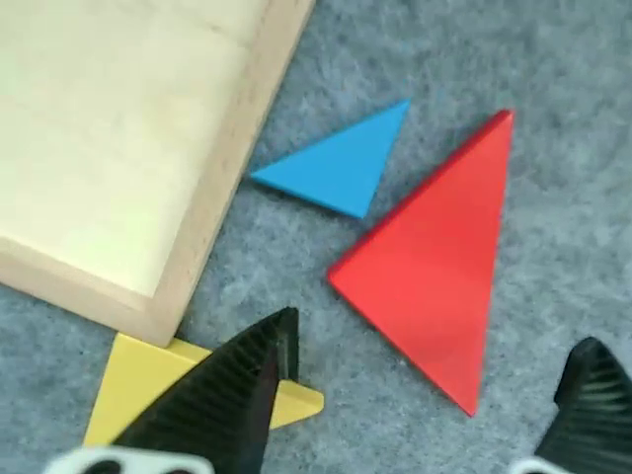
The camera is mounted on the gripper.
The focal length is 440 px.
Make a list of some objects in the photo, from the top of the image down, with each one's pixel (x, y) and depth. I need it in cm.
wooden tray: [129, 129]; 12.5 cm
blue triangle block: [342, 172]; 12.2 cm
red triangle block: [423, 276]; 13.0 cm
yellow block: [136, 372]; 13.8 cm

